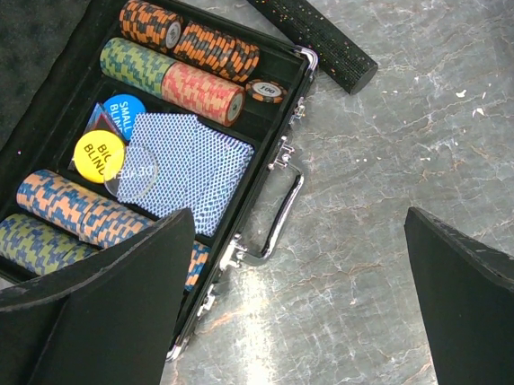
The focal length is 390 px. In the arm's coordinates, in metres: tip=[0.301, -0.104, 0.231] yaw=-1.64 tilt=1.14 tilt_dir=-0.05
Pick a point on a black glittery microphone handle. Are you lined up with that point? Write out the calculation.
Black glittery microphone handle: at (347, 64)
Spot straight below the gripper: (313, 252)
Gap right in the picture ≈ 0.034 m
Gap up in the picture ≈ 0.170 m
Picture right, in the arm's axes = (cos(yaw), sin(yaw)) = (cos(-1.64), sin(-1.64)) = (-0.069, -0.998)
Picture up, in the arm's axes = (-sin(yaw), cos(yaw)) = (0.998, -0.069)
Move = gap right × picture right + gap up × picture up = 0.034 × (-0.069, -0.998) + 0.170 × (0.998, -0.069) = (0.167, -0.046) m
Goal = tip + move = (0.301, -0.104) + (0.167, -0.046) = (0.468, -0.150) m
Length of the move = √(0.167² + (-0.046)²) = 0.173 m
Lined up (within 0.02 m)? 0.173 ≥ 0.02, so no
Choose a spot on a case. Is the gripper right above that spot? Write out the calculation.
Case: at (19, 12)
Spot straight below the gripper: (313, 252)
Gap right in the picture ≈ -0.250 m
Gap up in the picture ≈ 0.200 m
Picture right, in the arm's axes = (cos(yaw), sin(yaw)) = (cos(-1.64), sin(-1.64)) = (-0.069, -0.998)
Picture up, in the arm's axes = (-sin(yaw), cos(yaw)) = (0.998, -0.069)
Move = gap right × picture right + gap up × picture up = -0.250 × (-0.069, -0.998) + 0.200 × (0.998, -0.069) = (0.217, 0.236) m
Goal = tip + move = (0.301, -0.104) + (0.217, 0.236) = (0.518, 0.132) m
Length of the move = √(0.217² + 0.236²) = 0.321 m
Lined up (within 0.02 m)? 0.321 ≥ 0.02, so no
